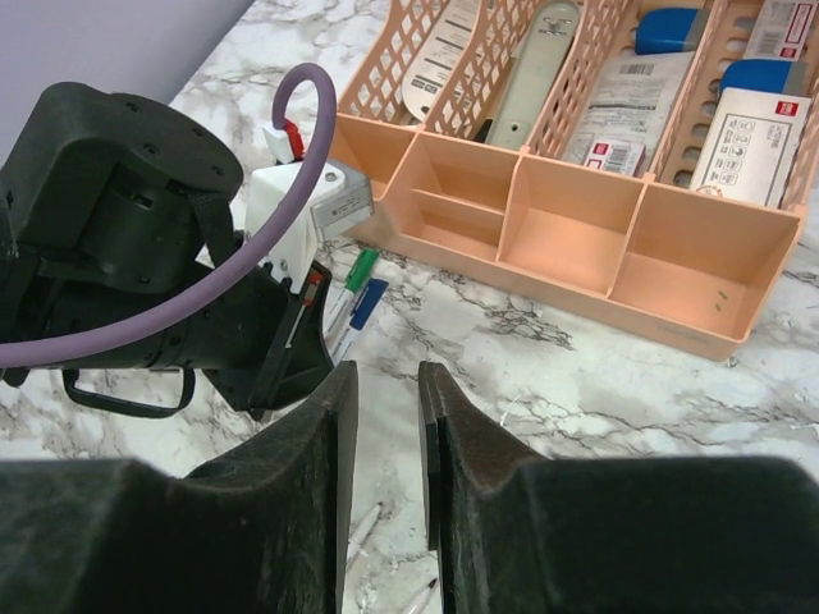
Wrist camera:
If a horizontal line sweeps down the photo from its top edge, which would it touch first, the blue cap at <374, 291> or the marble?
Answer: the blue cap
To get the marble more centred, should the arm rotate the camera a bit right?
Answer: yes
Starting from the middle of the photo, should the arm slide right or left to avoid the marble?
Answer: left
